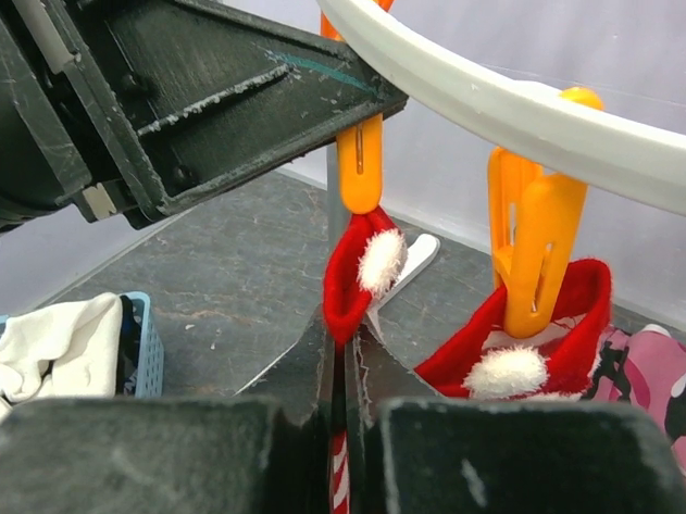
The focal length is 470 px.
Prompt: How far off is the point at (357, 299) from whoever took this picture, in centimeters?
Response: roughly 12.0 cm

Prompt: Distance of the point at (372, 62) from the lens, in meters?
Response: roughly 0.127 m

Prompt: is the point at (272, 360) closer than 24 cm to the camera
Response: no

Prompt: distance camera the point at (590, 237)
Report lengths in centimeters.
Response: roughly 57.1 cm

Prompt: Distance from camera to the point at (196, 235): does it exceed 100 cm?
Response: no

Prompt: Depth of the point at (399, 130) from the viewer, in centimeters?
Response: roughly 65.3 cm

